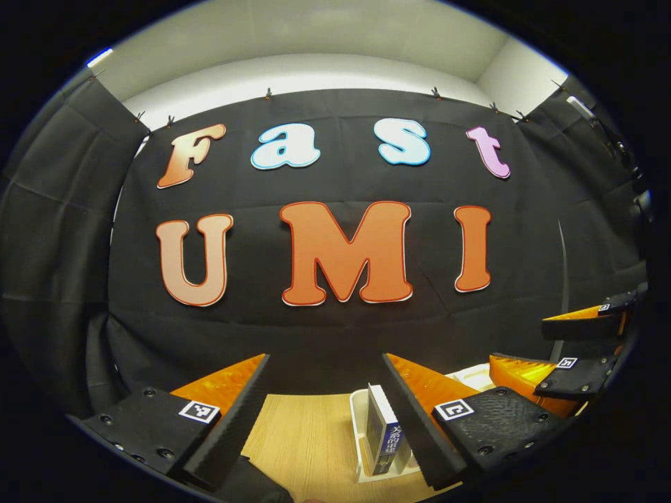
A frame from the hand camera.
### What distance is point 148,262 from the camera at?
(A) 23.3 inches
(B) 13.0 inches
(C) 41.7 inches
A

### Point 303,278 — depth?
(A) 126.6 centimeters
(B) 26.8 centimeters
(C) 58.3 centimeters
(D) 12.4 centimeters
C

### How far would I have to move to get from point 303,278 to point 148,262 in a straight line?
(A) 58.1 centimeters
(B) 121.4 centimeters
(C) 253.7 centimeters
A

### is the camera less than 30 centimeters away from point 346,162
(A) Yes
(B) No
B

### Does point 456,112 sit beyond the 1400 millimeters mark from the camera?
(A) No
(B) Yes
A

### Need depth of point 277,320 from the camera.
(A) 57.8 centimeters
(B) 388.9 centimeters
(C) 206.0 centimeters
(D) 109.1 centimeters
A

